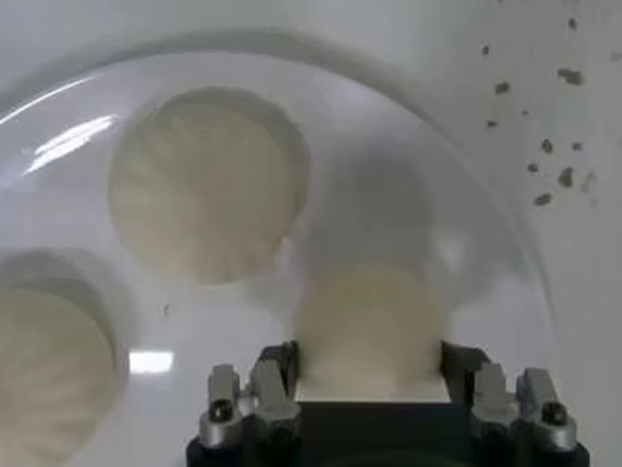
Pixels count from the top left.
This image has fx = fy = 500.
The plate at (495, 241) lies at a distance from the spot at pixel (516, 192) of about 0.038 metres.
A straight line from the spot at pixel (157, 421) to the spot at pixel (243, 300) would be 0.069 metres long.
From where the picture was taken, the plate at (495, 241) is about 0.244 metres away.
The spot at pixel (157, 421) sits 0.240 metres from the camera.
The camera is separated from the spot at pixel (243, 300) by 0.245 metres.
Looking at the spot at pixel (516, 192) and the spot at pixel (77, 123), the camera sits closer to the spot at pixel (77, 123).
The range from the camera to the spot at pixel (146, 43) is 0.251 metres.
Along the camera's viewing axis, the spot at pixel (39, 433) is 0.196 metres out.
